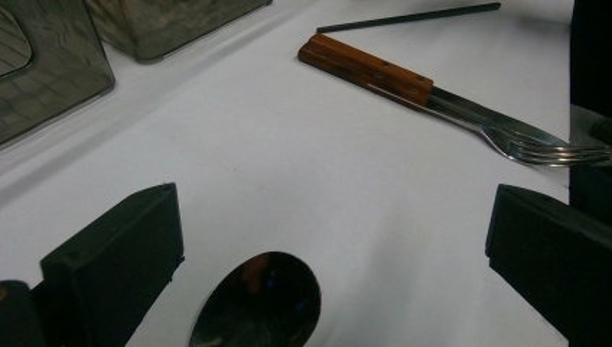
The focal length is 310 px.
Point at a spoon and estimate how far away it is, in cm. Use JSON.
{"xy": [260, 300], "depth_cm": 10.9}
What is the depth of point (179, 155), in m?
0.165
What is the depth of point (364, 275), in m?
0.136
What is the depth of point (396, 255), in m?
0.144
